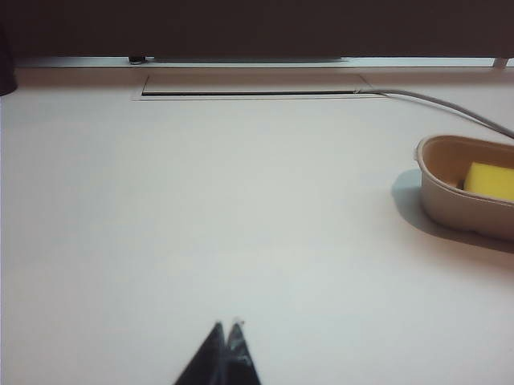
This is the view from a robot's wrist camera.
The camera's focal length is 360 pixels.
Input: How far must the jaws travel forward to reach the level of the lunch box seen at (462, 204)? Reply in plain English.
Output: The remaining forward travel before the fingers are even with the lunch box is 7.5 inches.
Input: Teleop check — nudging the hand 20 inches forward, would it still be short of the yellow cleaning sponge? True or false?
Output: false
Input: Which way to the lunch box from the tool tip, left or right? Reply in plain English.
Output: Relative to the gripper, the lunch box is on the right.
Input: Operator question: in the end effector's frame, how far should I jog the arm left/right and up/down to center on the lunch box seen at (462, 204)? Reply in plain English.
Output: In the tool frame, pointing the fingers straight at the lunch box seen at (462, 204) calls for a shift of 6.6 inches to the right and 2.8 inches down.
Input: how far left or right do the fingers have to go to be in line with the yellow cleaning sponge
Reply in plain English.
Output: The side offset from the fingertips to the yellow cleaning sponge works out to 8.2 inches to the right.
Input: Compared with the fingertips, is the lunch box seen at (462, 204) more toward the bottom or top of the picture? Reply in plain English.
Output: The lunch box seen at (462, 204) is nearer the top of the picture than the fingertips.
